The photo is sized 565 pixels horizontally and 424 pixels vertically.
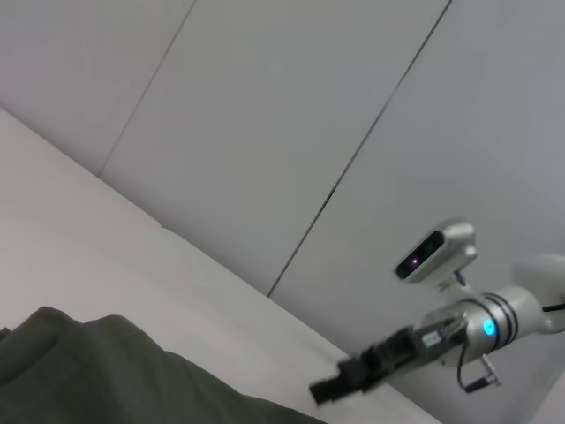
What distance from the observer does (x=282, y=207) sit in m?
0.90

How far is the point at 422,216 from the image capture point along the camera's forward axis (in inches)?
33.18

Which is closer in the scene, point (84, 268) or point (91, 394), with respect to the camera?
point (91, 394)

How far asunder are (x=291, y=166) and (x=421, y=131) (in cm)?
21.5

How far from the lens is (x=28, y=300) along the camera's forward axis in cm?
43.7

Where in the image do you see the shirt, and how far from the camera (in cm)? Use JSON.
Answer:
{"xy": [114, 374], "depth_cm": 28.7}

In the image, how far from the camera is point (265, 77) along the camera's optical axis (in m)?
0.92

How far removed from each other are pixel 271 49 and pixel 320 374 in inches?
21.33

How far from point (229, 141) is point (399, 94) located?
0.29 meters

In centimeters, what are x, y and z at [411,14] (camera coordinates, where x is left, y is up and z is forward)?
(-21.2, 31.7, 85.3)

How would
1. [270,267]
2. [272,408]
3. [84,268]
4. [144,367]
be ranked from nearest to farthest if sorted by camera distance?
[144,367] → [272,408] → [84,268] → [270,267]

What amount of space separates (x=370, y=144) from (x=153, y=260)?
15.39 inches

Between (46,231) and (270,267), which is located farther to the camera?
(270,267)

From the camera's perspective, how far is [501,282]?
31.85 inches

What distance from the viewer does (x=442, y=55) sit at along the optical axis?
83.9 centimetres

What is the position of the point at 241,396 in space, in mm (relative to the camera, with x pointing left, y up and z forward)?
(26, -131, 392)

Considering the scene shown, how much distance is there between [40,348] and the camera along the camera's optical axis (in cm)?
33.0

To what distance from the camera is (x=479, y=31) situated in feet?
2.71
